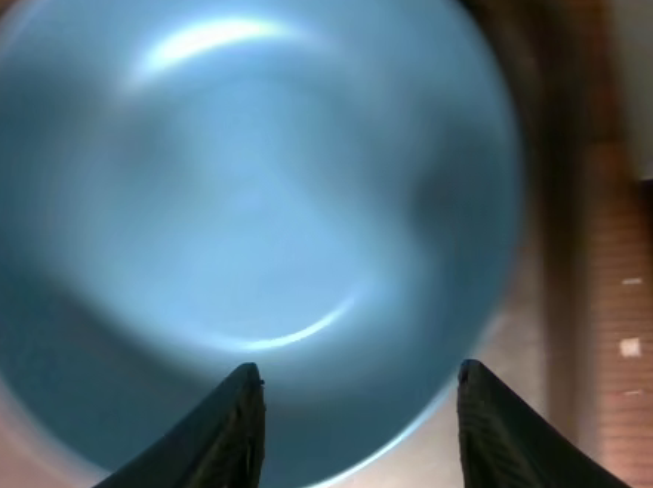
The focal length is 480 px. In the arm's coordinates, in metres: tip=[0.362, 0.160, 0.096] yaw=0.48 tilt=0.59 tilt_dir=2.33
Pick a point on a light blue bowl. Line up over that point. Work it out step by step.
Light blue bowl: pixel (230, 197)
Spot straight below the gripper: (388, 355)
Gap right in the picture ≈ -0.071 m
Gap up in the picture ≈ 0.062 m
Picture right, in the arm's axes = (cos(yaw), sin(yaw)) = (cos(0.48), sin(0.48)) = (0.887, 0.462)
Picture up, in the arm's axes = (-sin(yaw), cos(yaw)) = (-0.462, 0.887)
Move = gap right × picture right + gap up × picture up = -0.071 × (0.887, 0.462) + 0.062 × (-0.462, 0.887) = (-0.092, 0.022) m
New position = tip + move = (0.362, 0.160) + (-0.092, 0.022) = (0.270, 0.182) m
Distance to move = √((-0.092)² + 0.022²) = 0.095 m
Lined up before moving (within 0.02 m)? 0.095 ≥ 0.02, so no
